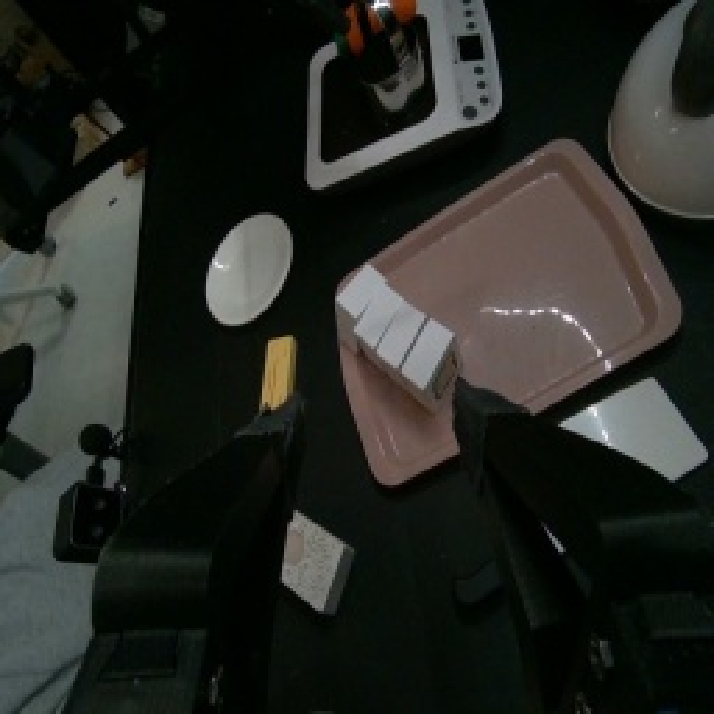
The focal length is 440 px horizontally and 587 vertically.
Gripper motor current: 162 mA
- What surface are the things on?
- They are on a black tabletop.
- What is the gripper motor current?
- 162 mA
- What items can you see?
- I can see a pink tray, white blocks, a small white oval dish, a yellow block, a speckled block, a flat white piece and a white device with buttons.
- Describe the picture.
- A dark gripper reaches over a black table holding a pink tray with a row of white blocks, with a white dish, a yellow block and a white device with buttons nearby.
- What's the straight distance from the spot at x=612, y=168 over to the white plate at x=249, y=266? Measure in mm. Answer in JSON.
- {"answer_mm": 340}
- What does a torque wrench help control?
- How tightly a bolt is fastened
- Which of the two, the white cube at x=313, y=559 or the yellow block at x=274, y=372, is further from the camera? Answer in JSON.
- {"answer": "yellow block"}
